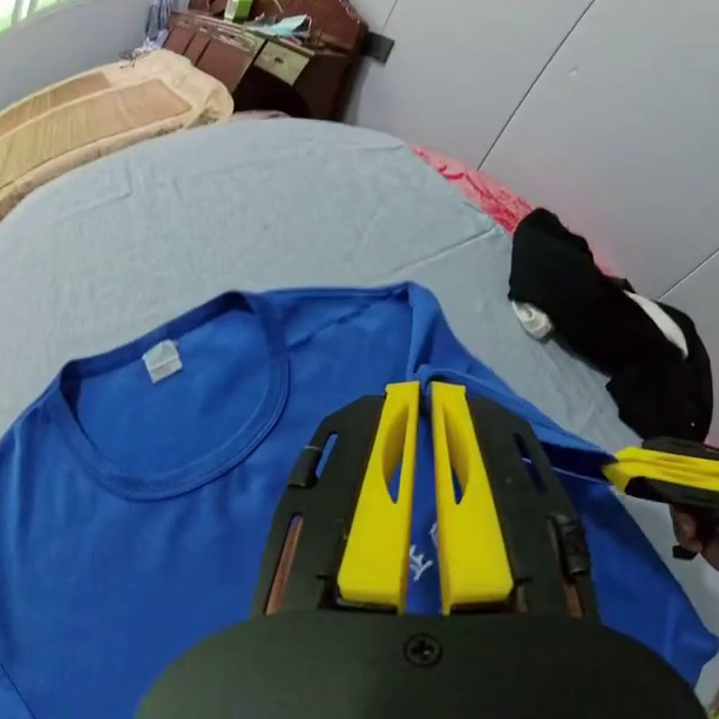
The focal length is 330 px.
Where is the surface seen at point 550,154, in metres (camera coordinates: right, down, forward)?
(0.406, -0.485, 0.593)

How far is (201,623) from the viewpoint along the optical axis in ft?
0.52

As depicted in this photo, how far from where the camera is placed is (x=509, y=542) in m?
0.06

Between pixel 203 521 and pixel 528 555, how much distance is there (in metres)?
0.21

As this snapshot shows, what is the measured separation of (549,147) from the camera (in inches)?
23.04

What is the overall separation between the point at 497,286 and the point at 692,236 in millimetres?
489

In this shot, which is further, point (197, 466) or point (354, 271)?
point (354, 271)

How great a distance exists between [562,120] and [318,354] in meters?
0.74

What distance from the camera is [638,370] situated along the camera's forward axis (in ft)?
1.12

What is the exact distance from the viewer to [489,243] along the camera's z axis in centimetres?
46.3

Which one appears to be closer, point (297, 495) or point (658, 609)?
point (297, 495)

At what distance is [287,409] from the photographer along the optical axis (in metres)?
0.25

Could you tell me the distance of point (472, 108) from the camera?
2.246 feet

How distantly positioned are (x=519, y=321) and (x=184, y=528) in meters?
0.41

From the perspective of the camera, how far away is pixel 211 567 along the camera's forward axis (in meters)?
0.18

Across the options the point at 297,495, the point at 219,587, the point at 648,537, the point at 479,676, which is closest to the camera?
the point at 479,676

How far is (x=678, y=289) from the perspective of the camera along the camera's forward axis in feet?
1.56

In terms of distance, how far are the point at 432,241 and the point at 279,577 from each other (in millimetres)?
431

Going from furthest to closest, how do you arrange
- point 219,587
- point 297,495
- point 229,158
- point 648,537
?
1. point 229,158
2. point 648,537
3. point 219,587
4. point 297,495

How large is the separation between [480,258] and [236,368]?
13.77 inches

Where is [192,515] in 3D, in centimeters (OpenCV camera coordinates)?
(-11.7, 10.0, 19.6)

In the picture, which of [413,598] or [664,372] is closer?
[413,598]

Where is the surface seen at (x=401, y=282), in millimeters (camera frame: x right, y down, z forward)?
(43, -82, 345)
